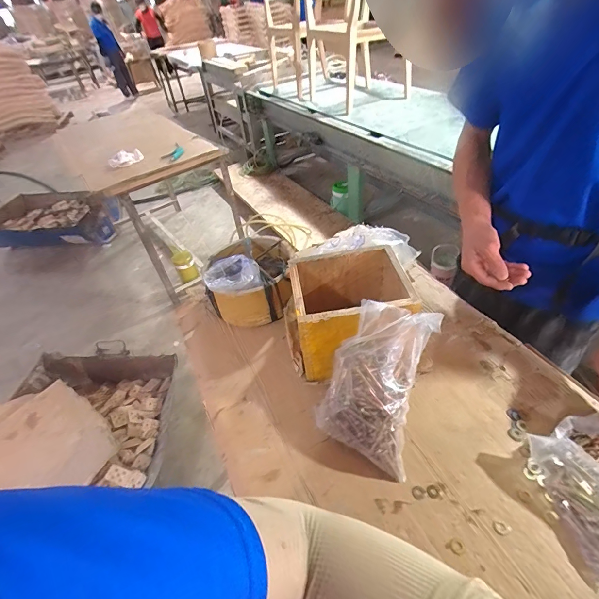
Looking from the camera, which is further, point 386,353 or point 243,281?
point 243,281

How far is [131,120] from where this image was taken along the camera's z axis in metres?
2.411

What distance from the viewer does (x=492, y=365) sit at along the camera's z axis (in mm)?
675

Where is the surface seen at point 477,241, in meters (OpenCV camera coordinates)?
(0.327, -0.107, 0.634)

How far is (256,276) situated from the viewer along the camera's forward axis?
77.0 cm

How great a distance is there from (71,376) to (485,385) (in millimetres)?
1759

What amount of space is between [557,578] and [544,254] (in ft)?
1.700

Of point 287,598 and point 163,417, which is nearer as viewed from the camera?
point 287,598

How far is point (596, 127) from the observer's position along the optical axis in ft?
1.719

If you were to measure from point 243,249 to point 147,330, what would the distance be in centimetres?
142.1

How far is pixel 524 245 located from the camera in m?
0.683

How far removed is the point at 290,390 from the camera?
0.683m

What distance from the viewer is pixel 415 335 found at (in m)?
0.569

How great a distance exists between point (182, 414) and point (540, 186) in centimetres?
159.2

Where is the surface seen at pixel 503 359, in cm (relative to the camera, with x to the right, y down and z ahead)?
(40.2, 11.8, 68.2)

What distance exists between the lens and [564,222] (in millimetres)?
611

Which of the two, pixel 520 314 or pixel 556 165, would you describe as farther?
pixel 520 314

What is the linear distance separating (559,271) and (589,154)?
0.217 m

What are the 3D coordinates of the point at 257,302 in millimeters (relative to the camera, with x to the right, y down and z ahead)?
(-95, 6, 771)

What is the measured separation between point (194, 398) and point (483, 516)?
54.66 inches

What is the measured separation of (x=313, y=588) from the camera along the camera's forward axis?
0.219 meters

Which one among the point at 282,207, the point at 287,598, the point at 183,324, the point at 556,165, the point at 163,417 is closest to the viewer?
the point at 287,598

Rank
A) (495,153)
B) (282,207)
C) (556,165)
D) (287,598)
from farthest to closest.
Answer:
(282,207) > (495,153) > (556,165) > (287,598)
